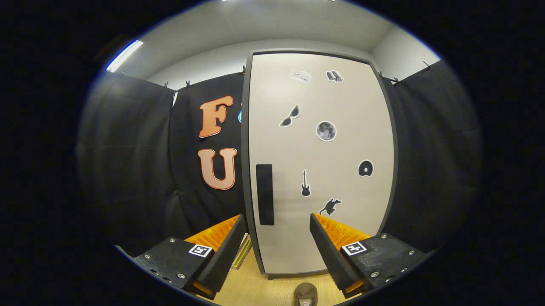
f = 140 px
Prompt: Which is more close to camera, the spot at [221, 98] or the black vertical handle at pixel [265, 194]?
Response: black vertical handle at pixel [265, 194]

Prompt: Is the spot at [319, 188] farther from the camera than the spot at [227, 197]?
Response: no

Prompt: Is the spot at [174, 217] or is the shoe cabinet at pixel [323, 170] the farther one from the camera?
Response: spot at [174, 217]

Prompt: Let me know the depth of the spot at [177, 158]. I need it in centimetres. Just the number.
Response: 82.7

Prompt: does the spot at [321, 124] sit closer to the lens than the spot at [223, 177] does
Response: yes

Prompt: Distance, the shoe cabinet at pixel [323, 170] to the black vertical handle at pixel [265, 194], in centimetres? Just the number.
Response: 12.8

